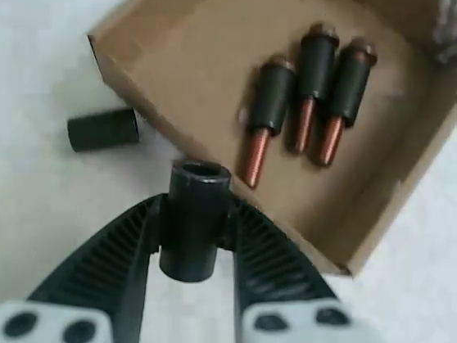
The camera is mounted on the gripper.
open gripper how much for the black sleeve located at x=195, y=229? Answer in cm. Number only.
1.9
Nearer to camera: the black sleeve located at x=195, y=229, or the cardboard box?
black sleeve
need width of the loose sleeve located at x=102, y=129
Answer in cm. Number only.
1.9
